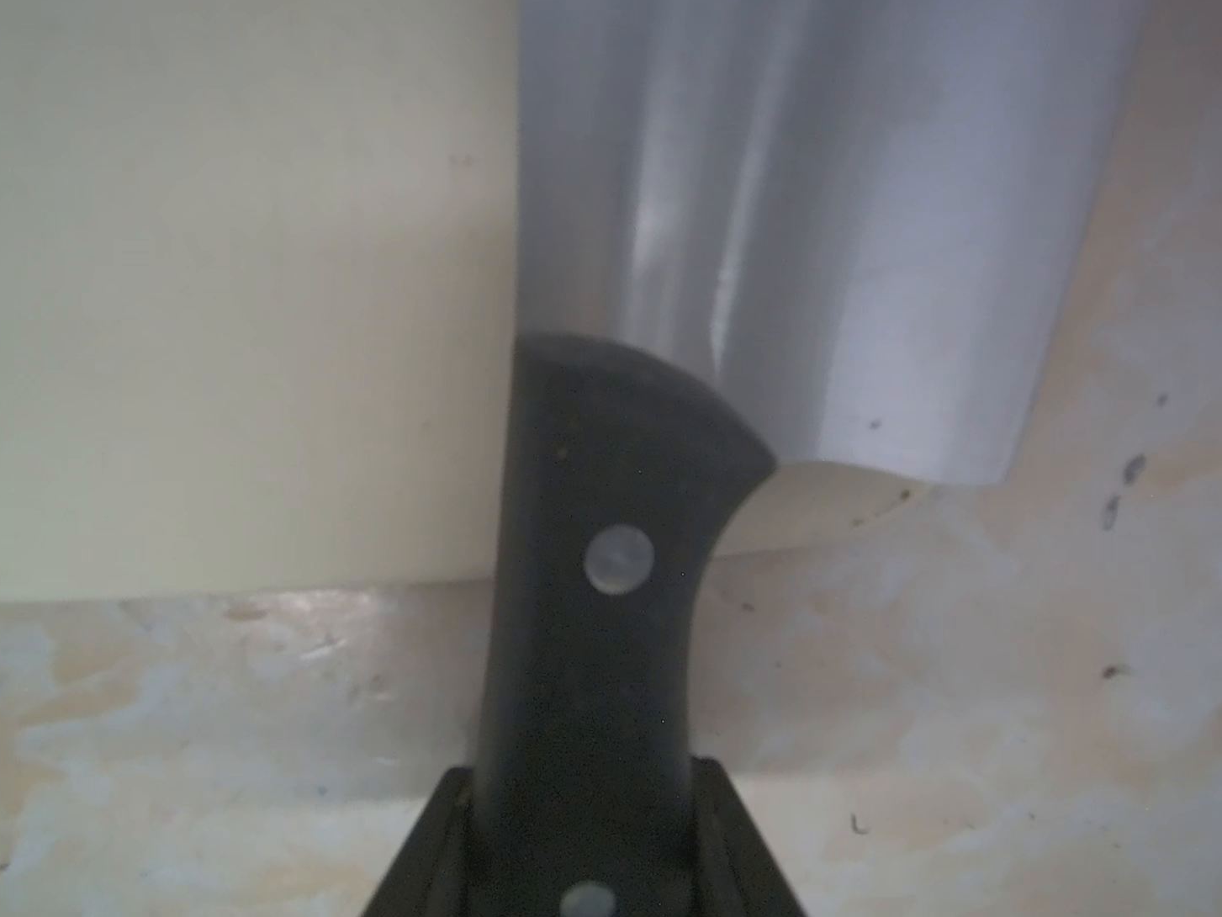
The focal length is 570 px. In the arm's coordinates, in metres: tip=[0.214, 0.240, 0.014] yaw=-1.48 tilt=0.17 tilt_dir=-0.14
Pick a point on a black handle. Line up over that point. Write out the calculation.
Black handle: pixel (632, 457)
Where the gripper would land: (575, 754)
Offset right in the image ≈ 0.006 m
Offset up in the image ≈ 0.057 m
Image right, in the arm's axes = (cos(yaw), sin(yaw)) = (cos(-1.48), sin(-1.48)) = (0.091, -0.996)
Image up, in the arm's axes = (-sin(yaw), cos(yaw)) = (0.996, 0.091)
Move = offset right * image right + offset up * image up = 0.006 * (0.091, -0.996) + 0.057 * (0.996, 0.091) = (0.057, -0.001) m
Goal = tip + move = (0.214, 0.240) + (0.057, -0.001) = (0.271, 0.239) m
Length of the move = sqrt(0.057^2 + (-0.001)^2) = 0.057 m
Lined up to begin with (within 0.02 m)? 0.057 >= 0.02, so no
